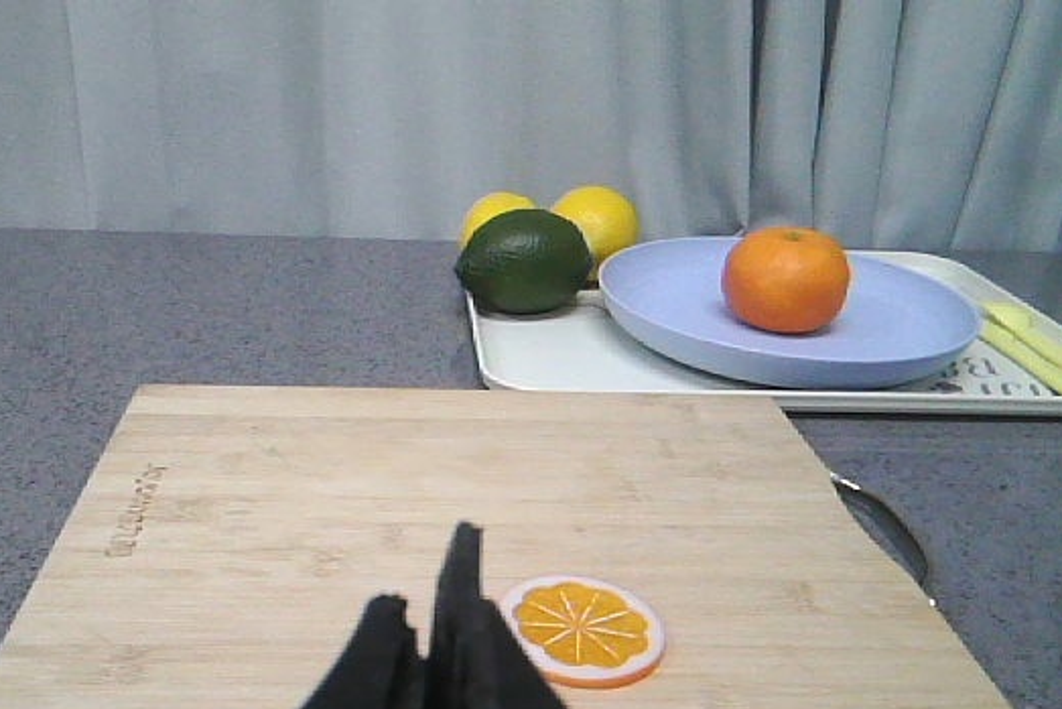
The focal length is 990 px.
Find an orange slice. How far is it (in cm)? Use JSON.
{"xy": [587, 630], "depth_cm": 34.2}
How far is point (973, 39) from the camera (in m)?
0.761
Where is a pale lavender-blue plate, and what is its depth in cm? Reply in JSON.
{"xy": [898, 330], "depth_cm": 63.2}
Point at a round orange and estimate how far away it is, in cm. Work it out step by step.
Position in the image: (786, 275)
Opposite edges: (785, 226), (785, 332)
Apparent span = 332 - 226 = 106 px
Physical span ≈ 6.6 cm
Distance = focal length × physical span / apparent span = 990 × 6.6 / 106 = 61.6 cm
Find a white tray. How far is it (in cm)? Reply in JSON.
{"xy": [573, 350], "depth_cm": 61.7}
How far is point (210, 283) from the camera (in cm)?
70.3
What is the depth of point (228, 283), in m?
0.704
